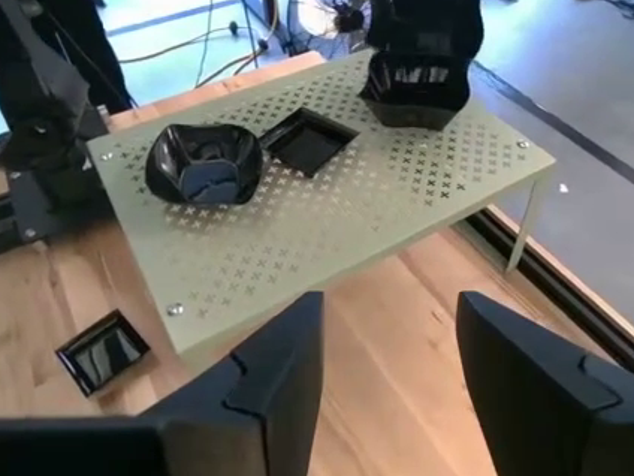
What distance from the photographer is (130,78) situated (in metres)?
2.363

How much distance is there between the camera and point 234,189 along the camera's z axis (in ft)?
1.148

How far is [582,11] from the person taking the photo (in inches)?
105.10

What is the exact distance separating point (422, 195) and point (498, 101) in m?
2.026

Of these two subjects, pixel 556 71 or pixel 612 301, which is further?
pixel 556 71

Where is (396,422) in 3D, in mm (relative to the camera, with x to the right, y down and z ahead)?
(67, 153, 401)

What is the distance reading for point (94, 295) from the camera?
50.3 centimetres

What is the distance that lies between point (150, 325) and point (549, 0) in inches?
124.39

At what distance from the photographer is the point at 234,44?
2549 millimetres

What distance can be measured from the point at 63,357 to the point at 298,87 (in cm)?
32.4

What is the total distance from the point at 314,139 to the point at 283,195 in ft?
0.192

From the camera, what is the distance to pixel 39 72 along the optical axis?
17.38 inches

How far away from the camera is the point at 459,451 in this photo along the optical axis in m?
0.384

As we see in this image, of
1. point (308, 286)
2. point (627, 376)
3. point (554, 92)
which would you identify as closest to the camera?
point (627, 376)

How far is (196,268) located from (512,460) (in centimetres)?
27.2

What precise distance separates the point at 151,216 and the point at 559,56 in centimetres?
259.2

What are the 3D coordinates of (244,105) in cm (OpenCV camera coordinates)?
(-6.5, -12.1, 44.4)

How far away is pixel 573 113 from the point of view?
2.055 metres

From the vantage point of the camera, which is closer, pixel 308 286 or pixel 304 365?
pixel 304 365

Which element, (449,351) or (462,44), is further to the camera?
(449,351)

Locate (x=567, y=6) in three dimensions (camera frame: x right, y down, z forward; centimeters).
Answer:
(147.9, -136.5, 270.4)

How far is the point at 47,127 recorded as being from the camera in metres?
0.466

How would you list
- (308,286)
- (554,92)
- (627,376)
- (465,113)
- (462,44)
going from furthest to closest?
(554,92), (465,113), (462,44), (308,286), (627,376)
